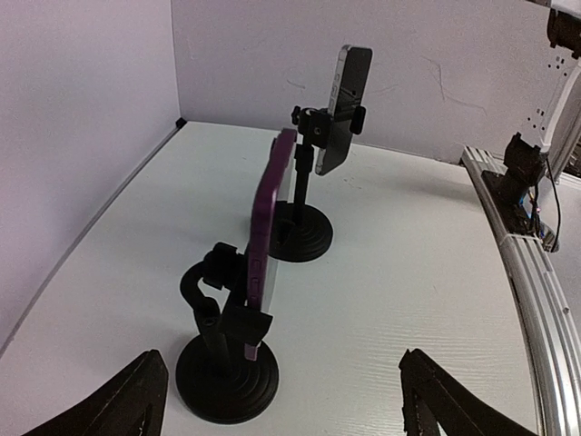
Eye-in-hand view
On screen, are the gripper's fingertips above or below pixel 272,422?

Above.

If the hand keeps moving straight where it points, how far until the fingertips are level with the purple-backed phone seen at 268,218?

6.1 cm.

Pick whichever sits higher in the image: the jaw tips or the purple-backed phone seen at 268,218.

The purple-backed phone seen at 268,218.

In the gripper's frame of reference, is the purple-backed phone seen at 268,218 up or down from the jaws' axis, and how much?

2.7 cm up.

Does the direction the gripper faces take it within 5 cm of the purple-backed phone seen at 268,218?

Yes.

